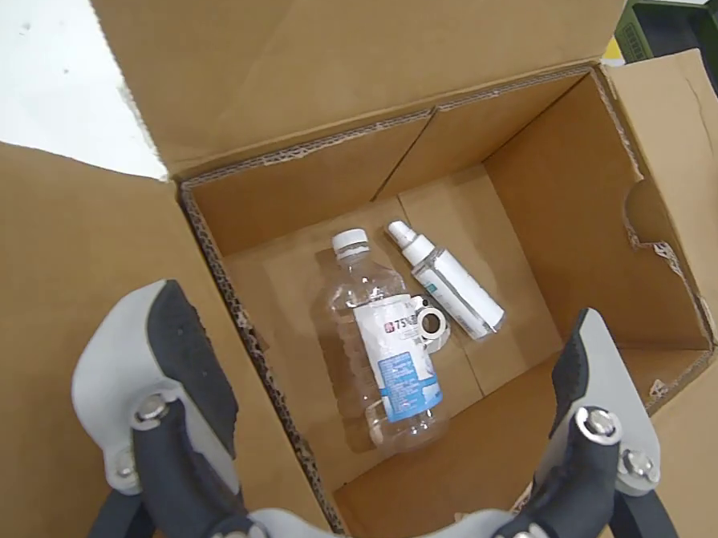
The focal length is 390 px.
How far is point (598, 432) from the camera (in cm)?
8.1
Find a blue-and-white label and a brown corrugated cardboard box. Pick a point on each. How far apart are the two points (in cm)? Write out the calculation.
Blue-and-white label: at (403, 370), depth ~ 29.4 cm
Brown corrugated cardboard box: at (346, 46), depth ~ 17.9 cm
Difference across the image ~ 17.9 cm
Depth difference = 29.4 - 17.9 = 11.5 cm
Distance = sqrt(difference across the image**2 + depth difference**2) = sqrt(17.9**2 + 11.5**2) = 21.3 cm
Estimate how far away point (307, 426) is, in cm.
32.9
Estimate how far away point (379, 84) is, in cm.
20.1
